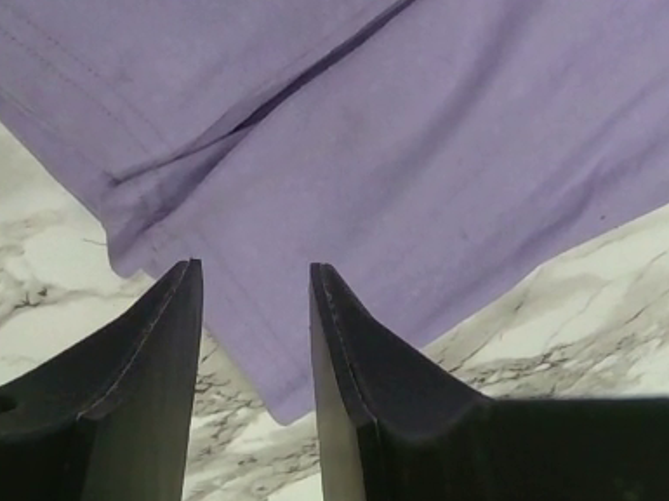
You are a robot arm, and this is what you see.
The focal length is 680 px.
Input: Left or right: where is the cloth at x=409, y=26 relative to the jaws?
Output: right
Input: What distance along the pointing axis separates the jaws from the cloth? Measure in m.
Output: 0.091
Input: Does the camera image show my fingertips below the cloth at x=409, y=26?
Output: yes
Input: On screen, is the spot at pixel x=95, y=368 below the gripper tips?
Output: yes
